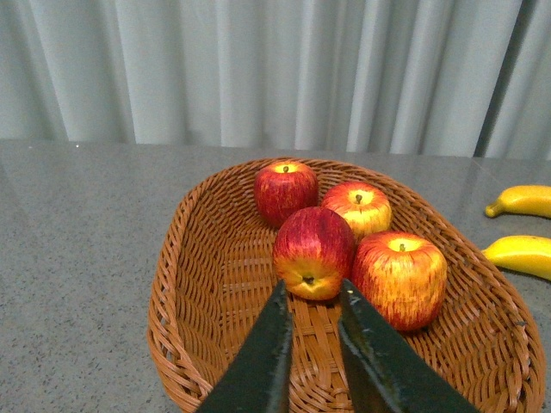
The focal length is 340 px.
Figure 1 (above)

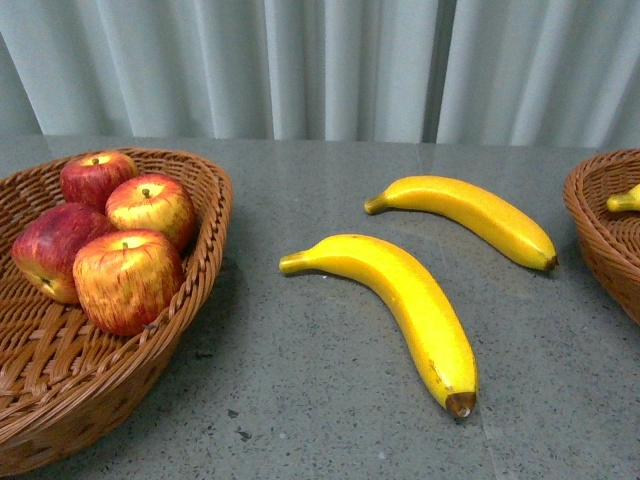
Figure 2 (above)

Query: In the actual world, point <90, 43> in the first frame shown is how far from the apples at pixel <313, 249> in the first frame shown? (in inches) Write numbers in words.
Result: Twenty-three inches.
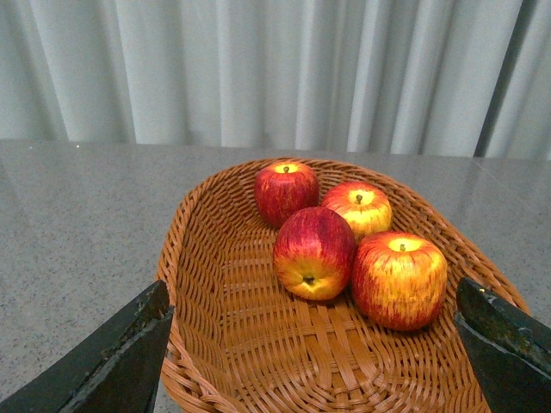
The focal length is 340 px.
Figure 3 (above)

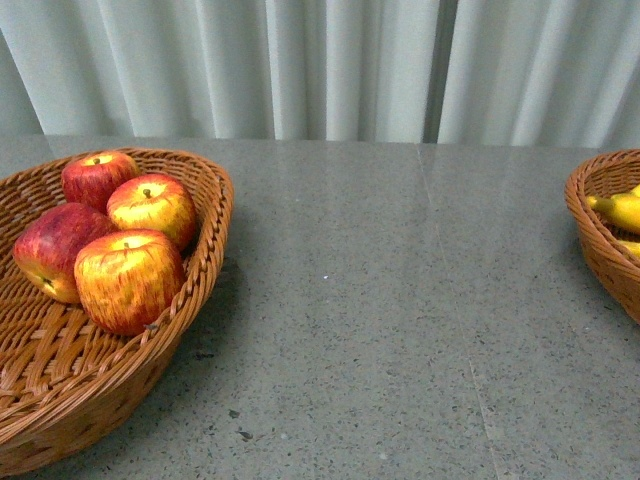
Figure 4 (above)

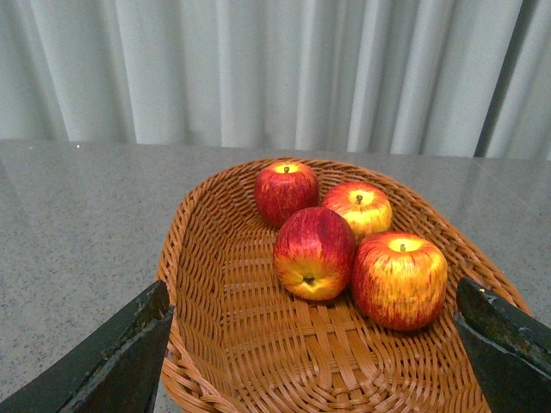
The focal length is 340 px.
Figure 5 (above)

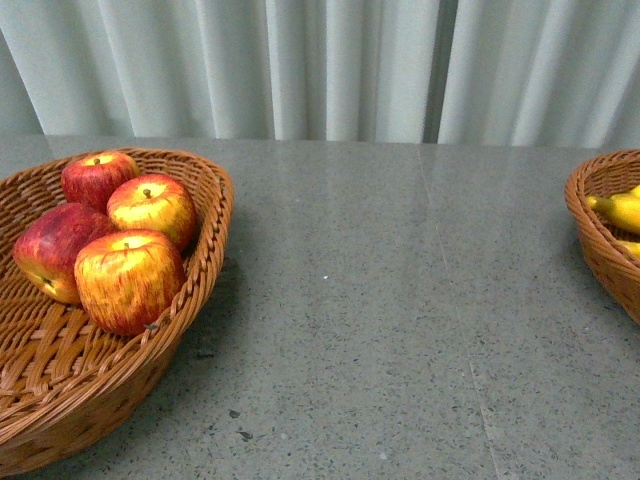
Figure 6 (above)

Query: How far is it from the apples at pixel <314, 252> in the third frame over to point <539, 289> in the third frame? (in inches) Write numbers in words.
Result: Nine inches.
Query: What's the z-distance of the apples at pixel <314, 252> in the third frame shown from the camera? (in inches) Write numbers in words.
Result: Ten inches.
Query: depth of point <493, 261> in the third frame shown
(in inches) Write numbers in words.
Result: Fourteen inches.
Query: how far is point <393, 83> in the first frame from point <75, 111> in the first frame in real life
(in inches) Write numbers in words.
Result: Twenty-three inches.
